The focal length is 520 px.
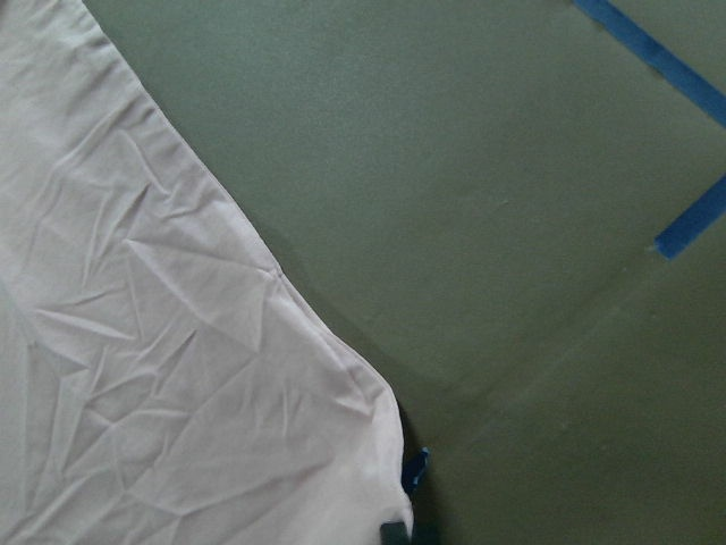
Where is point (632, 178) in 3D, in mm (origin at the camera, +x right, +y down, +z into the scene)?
(109, -37, 212)

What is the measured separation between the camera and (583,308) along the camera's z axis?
0.21 metres

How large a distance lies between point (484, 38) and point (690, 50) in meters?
0.08

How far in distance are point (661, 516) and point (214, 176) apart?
0.753 ft

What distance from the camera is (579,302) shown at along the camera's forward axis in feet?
0.68

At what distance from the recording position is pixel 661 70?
21.7 cm

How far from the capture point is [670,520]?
189mm

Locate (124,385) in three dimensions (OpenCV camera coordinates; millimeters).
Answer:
(-107, 51, 235)

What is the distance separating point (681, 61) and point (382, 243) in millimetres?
145

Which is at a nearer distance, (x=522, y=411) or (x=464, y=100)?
(x=522, y=411)

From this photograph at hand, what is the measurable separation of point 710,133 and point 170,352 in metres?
0.24

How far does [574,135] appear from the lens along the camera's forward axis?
0.22m

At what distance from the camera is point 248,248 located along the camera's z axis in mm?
234

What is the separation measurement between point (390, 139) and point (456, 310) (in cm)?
8.2

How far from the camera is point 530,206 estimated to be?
0.22 metres

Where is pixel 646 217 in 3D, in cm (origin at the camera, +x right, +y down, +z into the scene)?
(11.2, -2.1, 20.9)

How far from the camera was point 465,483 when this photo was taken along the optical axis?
20.3 cm

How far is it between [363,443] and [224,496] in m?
0.06

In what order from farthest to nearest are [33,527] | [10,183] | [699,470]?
[10,183], [33,527], [699,470]

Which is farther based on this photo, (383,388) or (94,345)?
(94,345)

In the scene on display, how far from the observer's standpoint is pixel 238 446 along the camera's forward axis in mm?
220

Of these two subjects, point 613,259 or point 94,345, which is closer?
point 613,259

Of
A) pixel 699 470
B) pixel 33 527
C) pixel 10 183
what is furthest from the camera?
pixel 10 183
